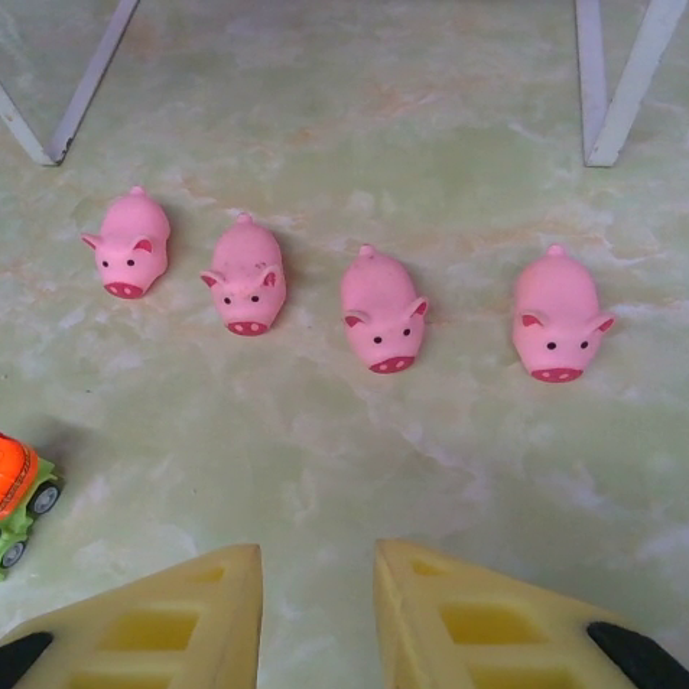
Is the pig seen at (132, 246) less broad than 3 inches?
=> yes
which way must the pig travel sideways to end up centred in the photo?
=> right
